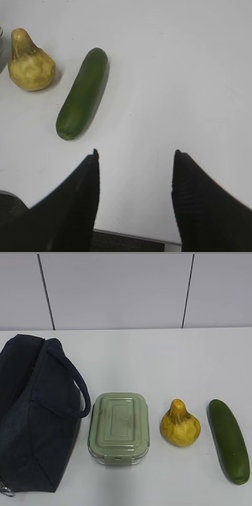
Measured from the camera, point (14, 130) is 37.9 cm away.
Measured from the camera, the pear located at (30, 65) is 37.1 cm away.
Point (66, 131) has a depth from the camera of 34.8 cm.
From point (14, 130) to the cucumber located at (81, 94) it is 10.9 cm.
